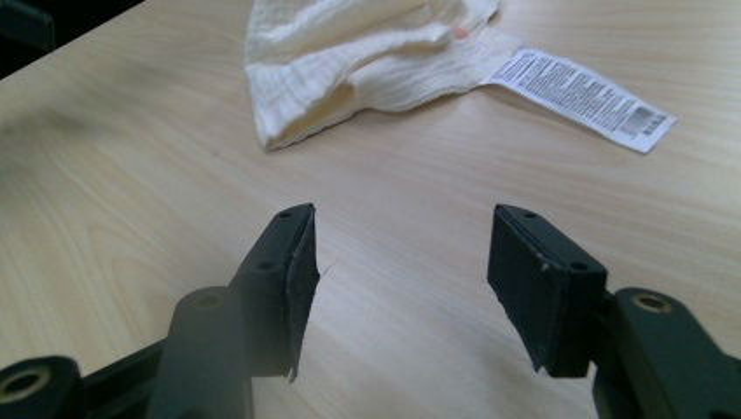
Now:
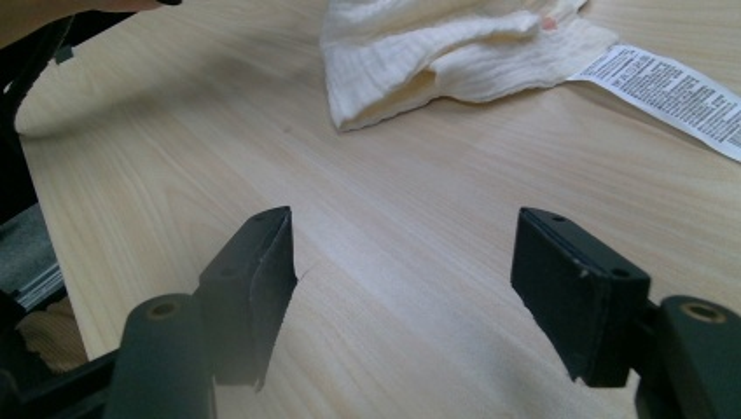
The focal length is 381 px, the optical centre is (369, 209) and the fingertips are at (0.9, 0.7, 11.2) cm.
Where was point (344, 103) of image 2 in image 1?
[268, 122]
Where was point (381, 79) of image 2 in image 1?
[302, 95]
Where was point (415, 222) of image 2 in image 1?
[340, 233]
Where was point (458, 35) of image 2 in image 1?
[372, 48]
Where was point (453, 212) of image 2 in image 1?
[377, 219]
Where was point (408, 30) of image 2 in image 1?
[327, 47]
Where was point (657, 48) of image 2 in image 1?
[555, 50]
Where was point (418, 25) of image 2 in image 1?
[338, 41]
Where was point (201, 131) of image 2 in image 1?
[127, 162]
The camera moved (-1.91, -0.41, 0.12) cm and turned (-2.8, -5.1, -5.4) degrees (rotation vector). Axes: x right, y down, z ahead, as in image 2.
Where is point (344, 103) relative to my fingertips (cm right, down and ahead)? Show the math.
Match in image 1: (268, 122)
Lens distortion: small
Corrected for the turn = (268, 122) rotated by (2.8, 5.1, 5.4) degrees = (312, 96)
Parallax in x = 312 - 344 = -32 px
Pixels from centre = 312 - 369 = -57 px
Depth = (focal length * move right - pixels from centre * move ahead) / parallax = (381 * (-1.91) - (-57) * 0.12) / (-32) = (-727.71 - (-6.84)) / (-32) = -720.87 / (-32) = 22.5 cm
Right of the camera = (x - centre x) * depth / focal length = (344 - 369) * 22.5 / 381 = -1.5 cm
Down from the camera = (y - centre y) * depth / focal length = (103 - 209) * 22.5 / 381 = -6.3 cm
From the fingertips = (right, down, depth) - fingertips = (-1.5, -6.3, 22.5) - (0.9, 0.7, 11.2) = (-2.4, -7.0, 11.3) cm
Would the fingertips close on that exact spot? no
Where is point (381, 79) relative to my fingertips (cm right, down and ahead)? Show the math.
Match in image 1: (302, 95)
Lens distortion: small
Corrected for the turn = (302, 95) rotated by (2.8, 5.1, 5.4) degrees = (348, 71)
Parallax in x = 348 - 381 = -33 px
Pixels from centre = 348 - 369 = -21 px
Depth = (focal length * move right - pixels from centre * move ahead) / parallax = (381 * (-1.91) - (-21) * 0.12) / (-33) = (-727.71 - (-2.52)) / (-33) = -725.19 / (-33) = 22.0 cm
Right of the camera = (x - centre x) * depth / focal length = (381 - 369) * 22.0 / 381 = 0.7 cm
Down from the camera = (y - centre y) * depth / focal length = (79 - 209) * 22.0 / 381 = -7.5 cm
From the fingertips = (right, down, depth) - fingertips = (0.7, -7.5, 22.0) - (0.9, 0.7, 11.2) = (-0.2, -8.2, 10.8) cm
Would the fingertips close on that exact spot? no
